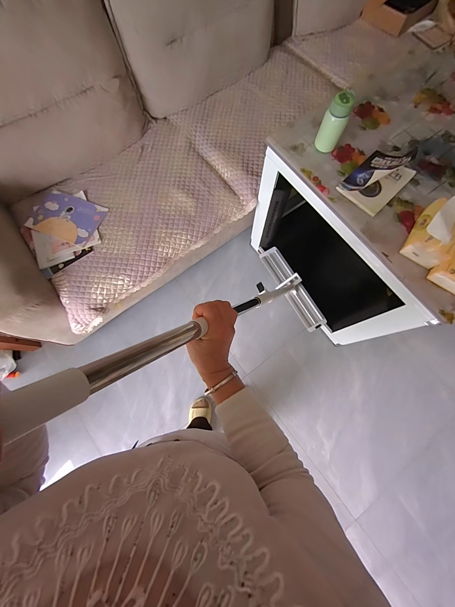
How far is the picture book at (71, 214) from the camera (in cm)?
105.6
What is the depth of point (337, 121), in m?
0.724
